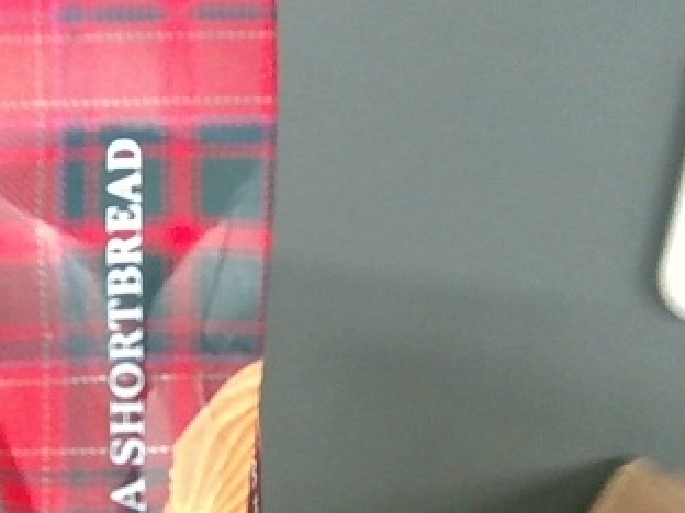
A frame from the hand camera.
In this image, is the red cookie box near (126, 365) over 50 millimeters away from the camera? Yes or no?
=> Yes
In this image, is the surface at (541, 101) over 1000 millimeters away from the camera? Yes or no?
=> No
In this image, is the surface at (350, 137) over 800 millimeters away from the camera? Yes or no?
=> No
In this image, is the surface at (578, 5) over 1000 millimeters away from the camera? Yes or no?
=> No
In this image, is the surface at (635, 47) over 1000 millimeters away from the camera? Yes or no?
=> No
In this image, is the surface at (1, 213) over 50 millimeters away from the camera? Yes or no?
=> Yes
